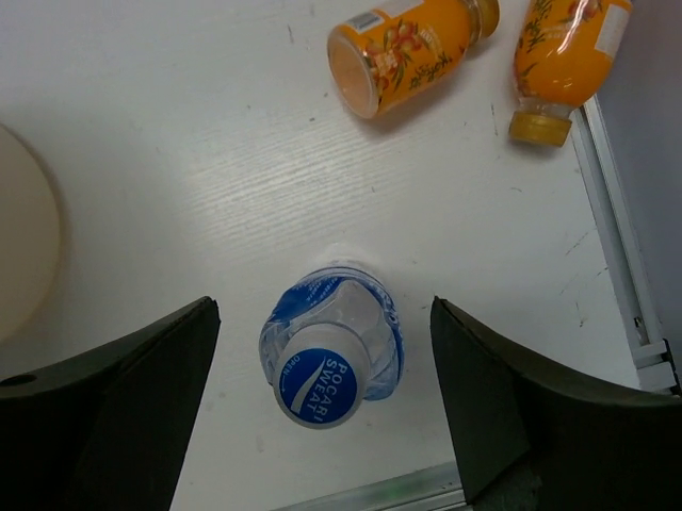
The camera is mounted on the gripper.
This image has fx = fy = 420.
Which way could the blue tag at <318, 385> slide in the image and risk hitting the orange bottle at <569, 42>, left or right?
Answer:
Right
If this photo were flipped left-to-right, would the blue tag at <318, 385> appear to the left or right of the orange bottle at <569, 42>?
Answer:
Right
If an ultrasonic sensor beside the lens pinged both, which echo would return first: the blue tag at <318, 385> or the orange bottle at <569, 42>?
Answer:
The blue tag
